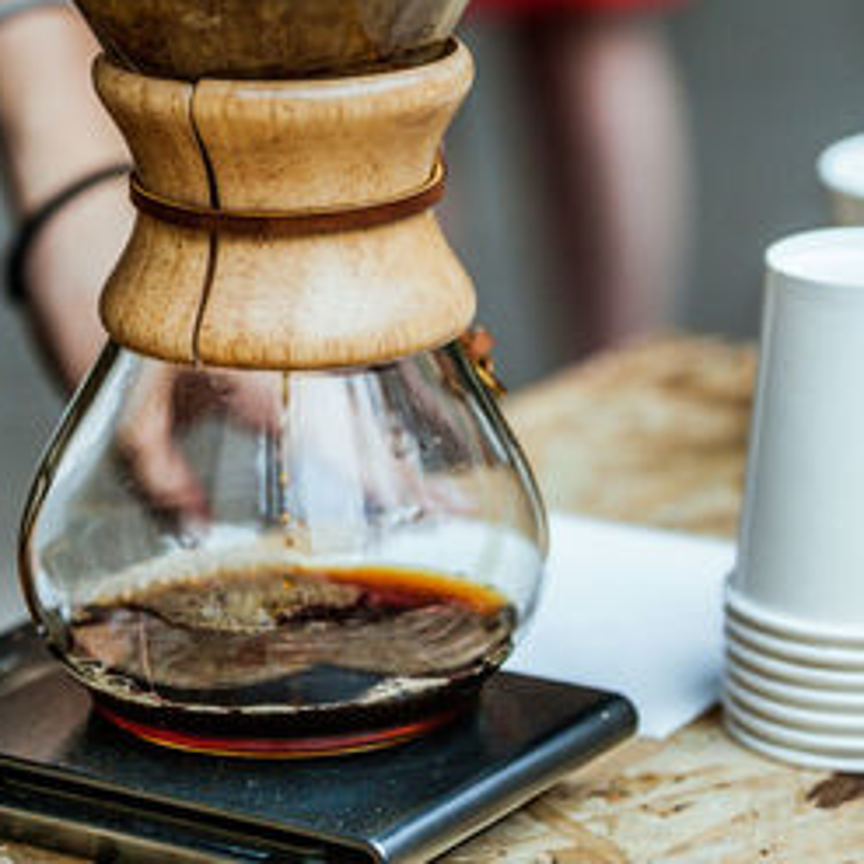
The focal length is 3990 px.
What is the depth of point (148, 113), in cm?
97.2
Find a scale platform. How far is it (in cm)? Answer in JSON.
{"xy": [201, 802], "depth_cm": 97.2}
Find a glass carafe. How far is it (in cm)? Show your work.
Position in the image: (281, 550)
Opposite edges: (22, 557), (540, 543)
Span in the image = √((540 − 22)² + (557 − 543)²) = 518 px
Physical span ≈ 13.0 cm
Distance = focal length × physical span ÷ span in the image = 3990 × 13.0 ÷ 518 = 100.1 cm
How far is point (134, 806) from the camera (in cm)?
98.7
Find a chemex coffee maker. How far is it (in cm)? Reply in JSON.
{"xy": [281, 341], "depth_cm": 96.7}
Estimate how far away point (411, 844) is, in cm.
94.9
